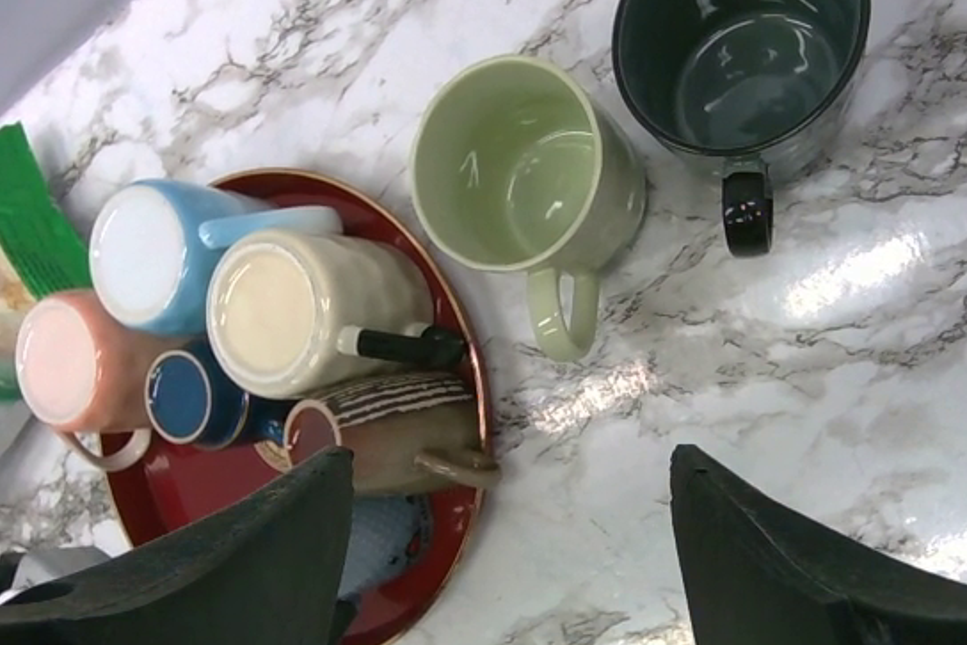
Prompt: If you scatter-plot the objects' pixel coordinates on matplotlib's default y-up axes without inverting them, which of the dark blue mug located at column 196, row 406 or the light blue mug located at column 164, row 231 is plotted lower? Answer in JSON.
Response: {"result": "the light blue mug"}

Prompt: If someone accidentally deleted half the image and the part of the red tray located at column 180, row 482 survived, which half went, left or right? Answer in JSON.
Response: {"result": "right"}

